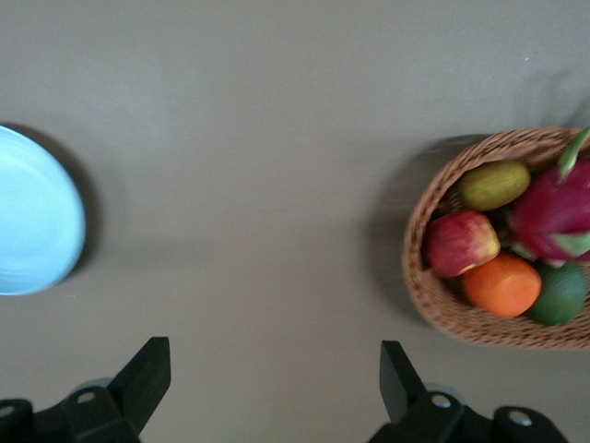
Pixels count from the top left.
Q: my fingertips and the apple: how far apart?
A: About 25.9 cm
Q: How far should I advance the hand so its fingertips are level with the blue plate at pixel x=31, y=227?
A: About 25.5 cm
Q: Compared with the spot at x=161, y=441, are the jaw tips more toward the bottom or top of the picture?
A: Top
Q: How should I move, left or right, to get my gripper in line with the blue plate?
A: Left
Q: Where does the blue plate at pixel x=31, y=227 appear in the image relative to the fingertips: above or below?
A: Above
